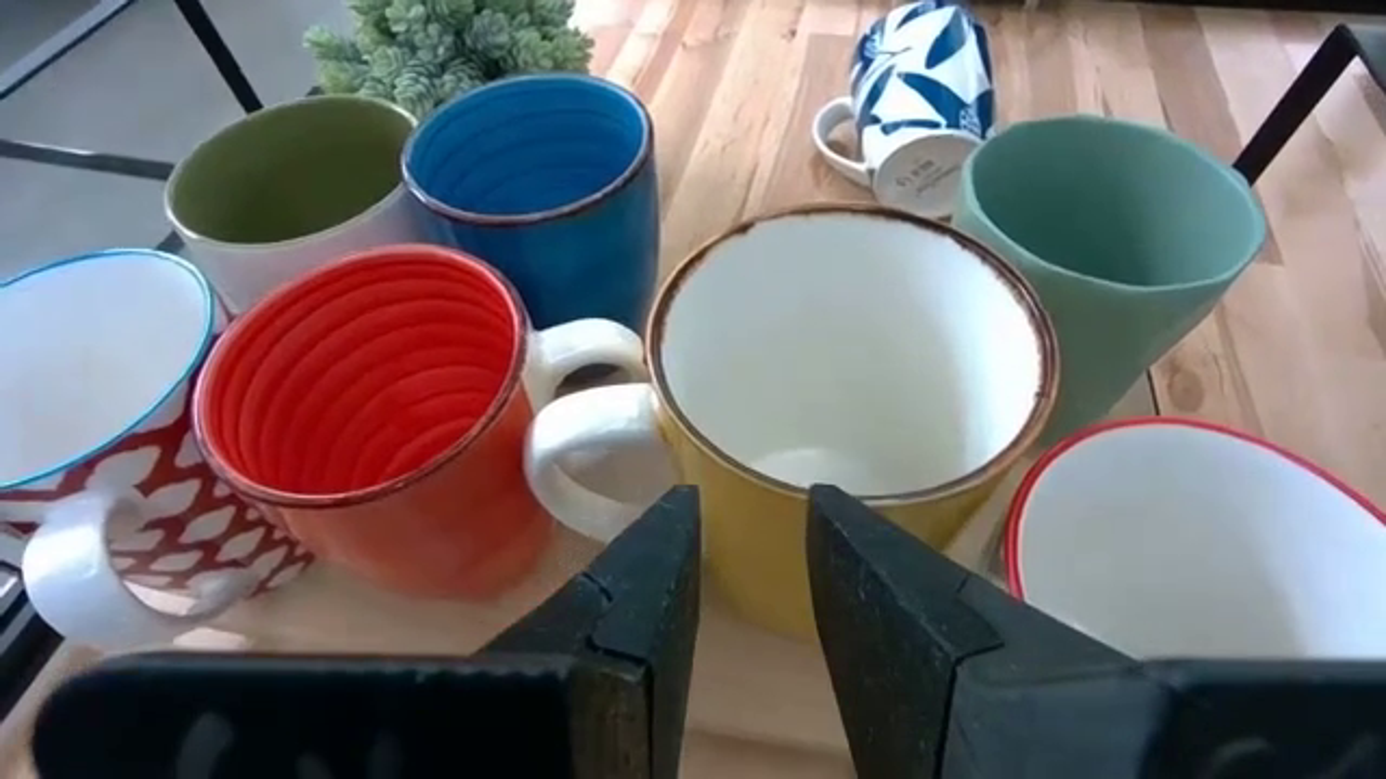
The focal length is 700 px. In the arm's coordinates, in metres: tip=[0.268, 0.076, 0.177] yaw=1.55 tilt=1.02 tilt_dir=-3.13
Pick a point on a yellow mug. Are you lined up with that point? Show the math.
Yellow mug: at (854, 353)
Going straight down, the gripper lands at: (760, 736)
Gap right in the image ≈ 0.032 m
Gap up in the image ≈ 0.085 m
Image right, in the arm's axes = (cos(yaw), sin(yaw)) = (cos(1.55), sin(1.55)) = (0.021, 1.000)
Image up, in the arm's axes = (-sin(yaw), cos(yaw)) = (-1.000, 0.021)
Move = gap right · image right + gap up · image up = 0.032 · (0.021, 1.000) + 0.085 · (-1.000, 0.021) = (-0.084, 0.034) m
New position = tip + move = (0.268, 0.076) + (-0.084, 0.034) = (0.184, 0.110) m
Length of the move = √((-0.084)² + 0.034²) = 0.091 m
Lined up (within 0.02 m)? 0.091 ≥ 0.02, so no
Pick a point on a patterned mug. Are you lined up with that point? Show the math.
Patterned mug: at (122, 516)
Going straight down, the gripper lands at: (760, 736)
Gap right in the image ≈ -0.167 m
Gap up in the image ≈ 0.037 m
Image right, in the arm's axes = (cos(yaw), sin(yaw)) = (cos(1.55), sin(1.55)) = (0.021, 1.000)
Image up, in the arm's axes = (-sin(yaw), cos(yaw)) = (-1.000, 0.021)
Move = gap right · image right + gap up · image up = -0.167 · (0.021, 1.000) + 0.037 · (-1.000, 0.021) = (-0.041, -0.166) m
New position = tip + move = (0.268, 0.076) + (-0.041, -0.166) = (0.227, -0.090) m
Length of the move = √((-0.041)² + (-0.166)²) = 0.171 m
Lined up (within 0.02 m)? 0.171 ≥ 0.02, so no
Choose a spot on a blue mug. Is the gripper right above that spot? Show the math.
Blue mug: at (531, 180)
Going straight down, the gripper lands at: (760, 736)
Gap right in the image ≈ -0.080 m
Gap up in the image ≈ 0.186 m
Image right, in the arm's axes = (cos(yaw), sin(yaw)) = (cos(1.55), sin(1.55)) = (0.021, 1.000)
Image up, in the arm's axes = (-sin(yaw), cos(yaw)) = (-1.000, 0.021)
Move = gap right · image right + gap up · image up = -0.080 · (0.021, 1.000) + 0.186 · (-1.000, 0.021) = (-0.188, -0.076) m
New position = tip + move = (0.268, 0.076) + (-0.188, -0.076) = (0.080, 0.000) m
Length of the move = √((-0.188)² + (-0.076)²) = 0.203 m
Lined up (within 0.02 m)? 0.203 ≥ 0.02, so no
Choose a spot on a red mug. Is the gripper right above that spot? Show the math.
Red mug: at (382, 375)
Going straight down, the gripper lands at: (760, 736)
Gap right in the image ≈ -0.117 m
Gap up in the image ≈ 0.093 m
Image right, in the arm's axes = (cos(yaw), sin(yaw)) = (cos(1.55), sin(1.55)) = (0.021, 1.000)
Image up, in the arm's axes = (-sin(yaw), cos(yaw)) = (-1.000, 0.021)
Move = gap right · image right + gap up · image up = -0.117 · (0.021, 1.000) + 0.093 · (-1.000, 0.021) = (-0.095, -0.115) m
New position = tip + move = (0.268, 0.076) + (-0.095, -0.115) = (0.173, -0.039) m
Length of the move = √((-0.095)² + (-0.115)²) = 0.149 m
Lined up (within 0.02 m)? 0.149 ≥ 0.02, so no
